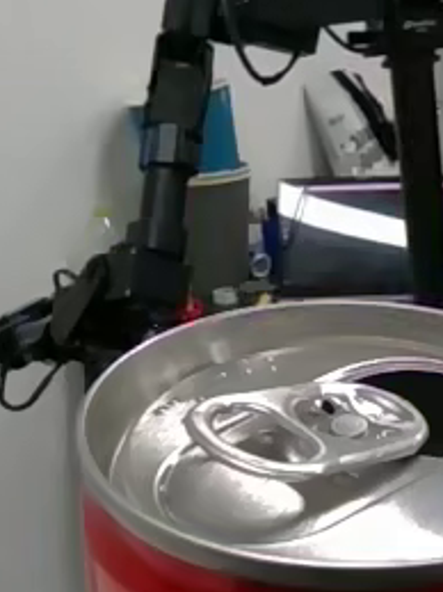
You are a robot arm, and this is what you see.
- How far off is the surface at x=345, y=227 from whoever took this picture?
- Roughly 5.5ft
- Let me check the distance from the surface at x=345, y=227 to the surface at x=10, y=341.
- Roughly 3.4ft
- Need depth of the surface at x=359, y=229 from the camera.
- Roughly 5.5ft
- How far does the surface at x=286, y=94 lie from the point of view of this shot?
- Roughly 7.5ft
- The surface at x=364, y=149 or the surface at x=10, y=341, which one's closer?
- The surface at x=10, y=341
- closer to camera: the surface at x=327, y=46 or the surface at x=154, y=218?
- The surface at x=154, y=218
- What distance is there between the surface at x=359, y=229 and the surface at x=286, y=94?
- Roughly 2.4ft
